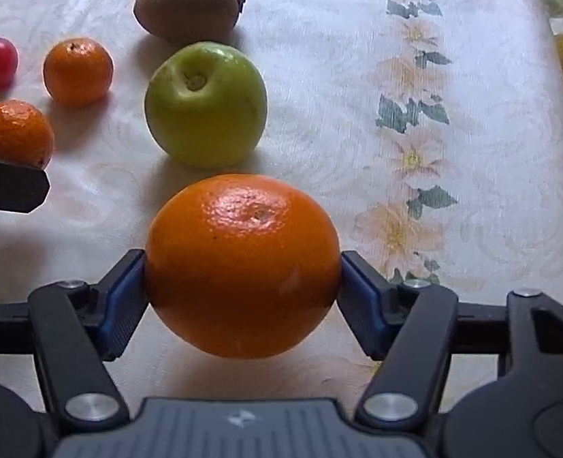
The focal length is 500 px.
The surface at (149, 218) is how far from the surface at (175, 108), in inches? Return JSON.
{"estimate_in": 1.9}
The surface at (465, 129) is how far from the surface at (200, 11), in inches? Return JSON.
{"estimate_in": 5.8}
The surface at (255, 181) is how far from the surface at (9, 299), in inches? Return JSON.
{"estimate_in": 4.8}
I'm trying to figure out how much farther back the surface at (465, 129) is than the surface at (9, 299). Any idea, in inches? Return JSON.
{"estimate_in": 1.9}
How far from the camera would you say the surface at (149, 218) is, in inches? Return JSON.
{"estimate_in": 8.2}
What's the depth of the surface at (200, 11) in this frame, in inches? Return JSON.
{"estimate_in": 9.7}
